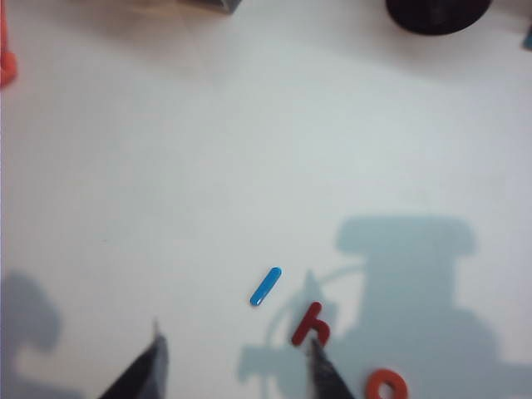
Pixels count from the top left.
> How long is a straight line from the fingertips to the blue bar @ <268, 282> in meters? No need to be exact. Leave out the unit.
0.18
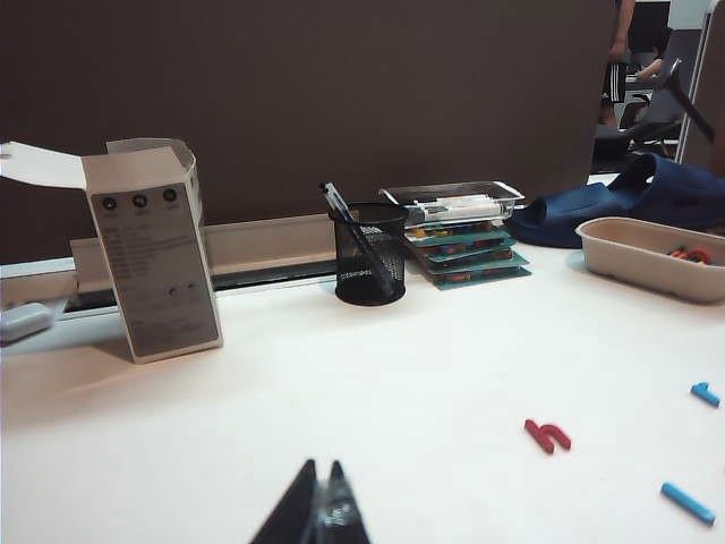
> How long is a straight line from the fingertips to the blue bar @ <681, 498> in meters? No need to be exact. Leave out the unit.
0.31
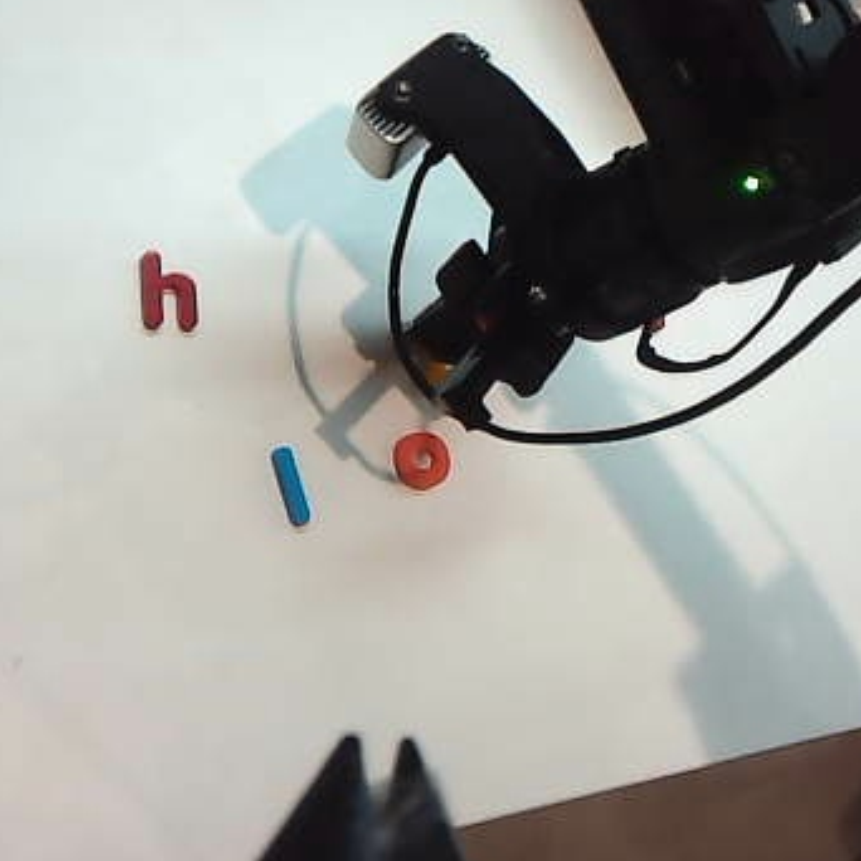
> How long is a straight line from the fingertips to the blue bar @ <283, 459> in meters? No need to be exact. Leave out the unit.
0.37
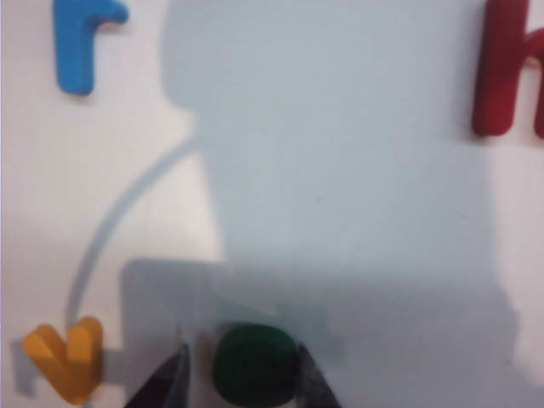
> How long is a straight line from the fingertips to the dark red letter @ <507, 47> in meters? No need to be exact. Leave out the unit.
0.09
